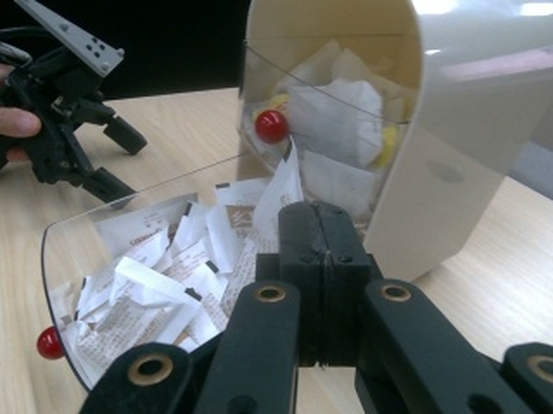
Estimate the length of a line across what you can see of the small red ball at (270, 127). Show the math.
Actual size ≈ 1.6 cm
Opposite edges: (260, 138), (282, 116)
Size in pixels = √((282 − 260)² + (138 − 116)²) = 31 px
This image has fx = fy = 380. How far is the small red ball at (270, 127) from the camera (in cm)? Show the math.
Depth = focal length × actual size ÷ size in pixels = 380 × 1.6 ÷ 31 = 19.6 cm
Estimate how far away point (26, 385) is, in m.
0.205
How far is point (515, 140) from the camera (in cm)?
23.5
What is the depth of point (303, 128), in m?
0.188
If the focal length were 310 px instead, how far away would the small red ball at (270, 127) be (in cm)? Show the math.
Depth = focal length × actual size ÷ size in pixels = 310 × 1.6 ÷ 31 = 16.0 cm
